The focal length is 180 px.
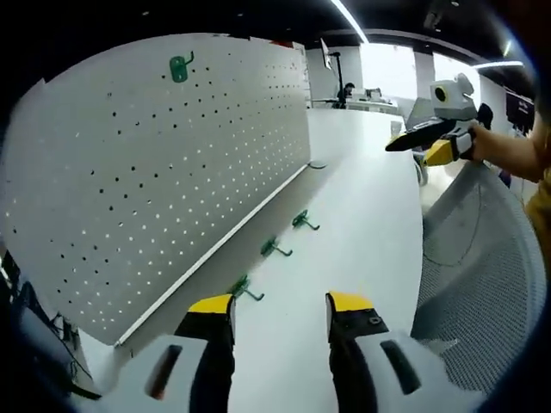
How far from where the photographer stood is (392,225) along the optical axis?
309mm

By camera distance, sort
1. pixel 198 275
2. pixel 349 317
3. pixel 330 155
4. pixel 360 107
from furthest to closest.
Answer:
1. pixel 360 107
2. pixel 330 155
3. pixel 198 275
4. pixel 349 317

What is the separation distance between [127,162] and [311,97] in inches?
204.61

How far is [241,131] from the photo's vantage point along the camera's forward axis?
308mm

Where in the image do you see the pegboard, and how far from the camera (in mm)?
(155, 163), 196 mm

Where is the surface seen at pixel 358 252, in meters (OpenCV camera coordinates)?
(0.134, 0.070, 0.278)

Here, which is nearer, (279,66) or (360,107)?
(279,66)

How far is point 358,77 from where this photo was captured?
375.3cm

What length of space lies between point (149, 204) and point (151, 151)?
71mm

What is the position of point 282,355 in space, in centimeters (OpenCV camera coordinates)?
(0.6, 17.7, 17.0)

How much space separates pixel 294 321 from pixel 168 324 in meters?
0.198

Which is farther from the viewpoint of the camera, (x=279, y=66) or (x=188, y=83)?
(x=279, y=66)

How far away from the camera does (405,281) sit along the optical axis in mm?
213

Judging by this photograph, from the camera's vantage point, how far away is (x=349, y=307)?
0.084 meters

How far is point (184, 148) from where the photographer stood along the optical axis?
226mm

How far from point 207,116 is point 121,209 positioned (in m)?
0.183

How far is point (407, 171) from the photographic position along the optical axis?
1.535 feet

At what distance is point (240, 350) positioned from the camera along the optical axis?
0.586 feet

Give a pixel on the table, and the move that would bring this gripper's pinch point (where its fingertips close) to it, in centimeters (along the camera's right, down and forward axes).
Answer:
(361, 223), offset (16.5, -2.5, 20.7)
